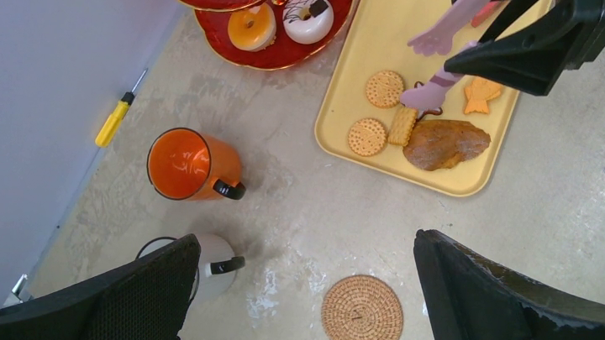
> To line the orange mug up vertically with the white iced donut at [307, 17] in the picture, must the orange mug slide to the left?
no
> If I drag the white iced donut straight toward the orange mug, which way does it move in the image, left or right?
left
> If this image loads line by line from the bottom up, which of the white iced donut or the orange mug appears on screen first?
the orange mug
